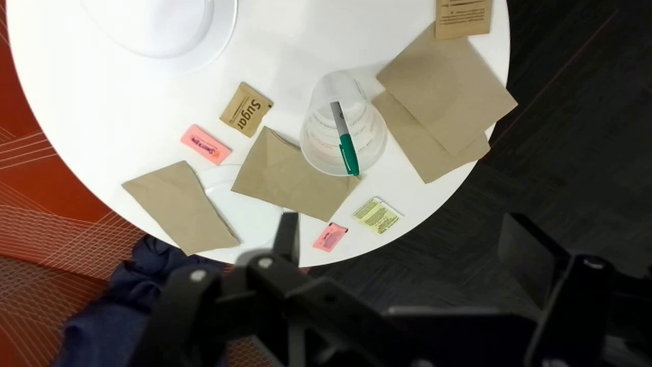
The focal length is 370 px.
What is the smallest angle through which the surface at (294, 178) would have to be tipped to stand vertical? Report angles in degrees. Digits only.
88

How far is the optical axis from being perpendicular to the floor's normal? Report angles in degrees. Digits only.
53

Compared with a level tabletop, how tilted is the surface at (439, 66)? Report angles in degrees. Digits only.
1

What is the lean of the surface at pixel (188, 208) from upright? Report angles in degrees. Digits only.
83

